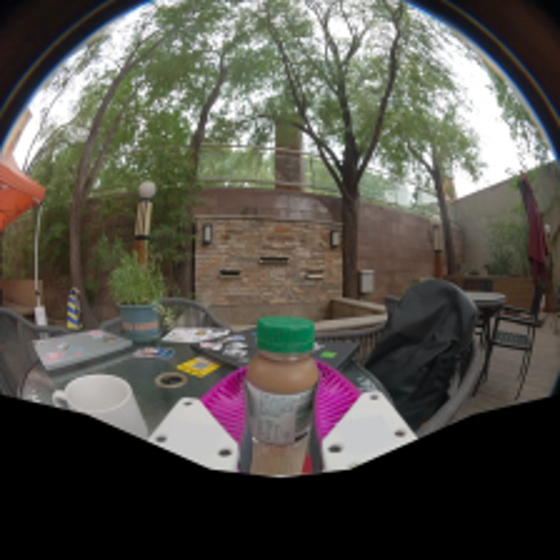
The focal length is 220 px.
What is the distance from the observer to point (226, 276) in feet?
11.72

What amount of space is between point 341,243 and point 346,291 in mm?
972

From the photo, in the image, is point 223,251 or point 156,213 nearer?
point 156,213

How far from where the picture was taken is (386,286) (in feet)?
15.42

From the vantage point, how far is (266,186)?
12.418 feet

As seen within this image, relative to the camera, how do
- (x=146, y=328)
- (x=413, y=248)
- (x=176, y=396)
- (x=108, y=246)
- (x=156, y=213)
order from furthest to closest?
(x=413, y=248), (x=156, y=213), (x=108, y=246), (x=146, y=328), (x=176, y=396)

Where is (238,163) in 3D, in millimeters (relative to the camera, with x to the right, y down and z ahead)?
(-759, -2113, 3571)

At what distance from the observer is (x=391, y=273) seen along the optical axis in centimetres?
474.2

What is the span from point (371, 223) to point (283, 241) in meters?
2.13

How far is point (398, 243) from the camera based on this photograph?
4.80m

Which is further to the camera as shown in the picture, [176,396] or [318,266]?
[318,266]

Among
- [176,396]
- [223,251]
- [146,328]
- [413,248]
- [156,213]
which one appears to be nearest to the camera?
[176,396]

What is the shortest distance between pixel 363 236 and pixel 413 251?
1.83 meters

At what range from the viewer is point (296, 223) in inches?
156.93

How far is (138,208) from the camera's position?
2.21 m

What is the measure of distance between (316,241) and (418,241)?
325.1 centimetres

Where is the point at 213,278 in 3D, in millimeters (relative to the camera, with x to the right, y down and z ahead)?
(-1093, -5, 3495)

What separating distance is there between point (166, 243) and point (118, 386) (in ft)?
9.28

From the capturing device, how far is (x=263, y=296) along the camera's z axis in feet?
12.47

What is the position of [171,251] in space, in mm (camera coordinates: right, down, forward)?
(-1474, -377, 2693)

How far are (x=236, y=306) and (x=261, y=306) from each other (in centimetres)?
43.9

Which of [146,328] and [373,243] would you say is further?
[373,243]

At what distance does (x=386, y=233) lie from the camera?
4.65 m
